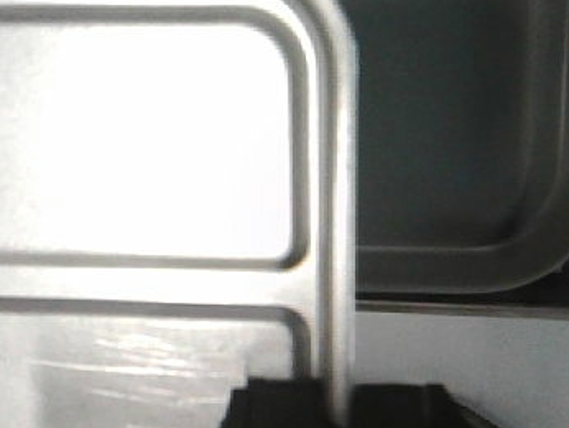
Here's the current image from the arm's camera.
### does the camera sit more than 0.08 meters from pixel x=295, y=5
Yes.

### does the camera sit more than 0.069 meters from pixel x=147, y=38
Yes.

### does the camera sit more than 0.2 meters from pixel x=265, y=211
No.

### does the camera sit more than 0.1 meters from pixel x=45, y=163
Yes.

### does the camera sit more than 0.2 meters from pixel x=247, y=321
No.

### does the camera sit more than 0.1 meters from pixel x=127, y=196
Yes.

